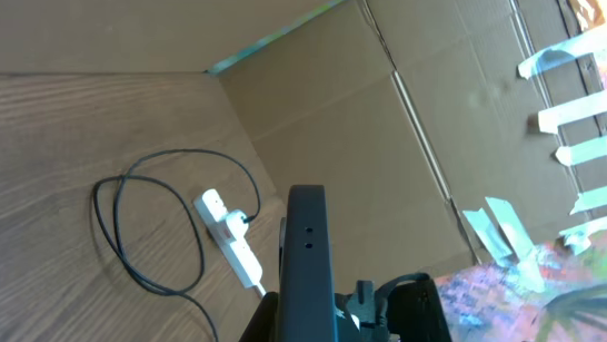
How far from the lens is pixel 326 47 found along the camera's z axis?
941 mm

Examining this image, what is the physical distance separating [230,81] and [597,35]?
35.98 inches

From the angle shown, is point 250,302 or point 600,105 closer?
point 250,302

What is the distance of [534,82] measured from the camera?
2.908 ft

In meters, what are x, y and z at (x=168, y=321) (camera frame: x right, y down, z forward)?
(-0.192, 0.213, 0.506)

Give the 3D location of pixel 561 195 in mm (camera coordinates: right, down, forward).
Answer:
(688, 65, 940)

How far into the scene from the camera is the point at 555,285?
3.291 feet

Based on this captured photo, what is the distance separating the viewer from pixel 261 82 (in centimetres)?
99.8

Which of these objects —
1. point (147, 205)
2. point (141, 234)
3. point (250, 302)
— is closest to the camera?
point (141, 234)

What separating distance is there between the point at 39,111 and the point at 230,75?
59.0 cm

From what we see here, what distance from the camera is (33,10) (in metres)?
0.366

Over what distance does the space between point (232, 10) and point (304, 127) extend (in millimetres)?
416

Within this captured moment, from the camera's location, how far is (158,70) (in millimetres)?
745

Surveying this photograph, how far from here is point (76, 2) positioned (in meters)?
0.391

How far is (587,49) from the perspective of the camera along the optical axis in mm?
851

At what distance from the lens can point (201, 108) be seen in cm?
86.4

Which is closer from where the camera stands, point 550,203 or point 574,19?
point 574,19

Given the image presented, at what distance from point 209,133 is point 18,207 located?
48.3 cm

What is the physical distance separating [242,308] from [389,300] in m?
0.451

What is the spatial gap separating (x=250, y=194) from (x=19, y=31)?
1.904 ft

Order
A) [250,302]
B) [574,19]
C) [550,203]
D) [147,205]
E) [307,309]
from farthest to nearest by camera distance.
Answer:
1. [550,203]
2. [574,19]
3. [250,302]
4. [147,205]
5. [307,309]

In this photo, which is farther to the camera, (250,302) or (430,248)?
(430,248)

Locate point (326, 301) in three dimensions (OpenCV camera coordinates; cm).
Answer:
(0.5, 2.8, 7.8)
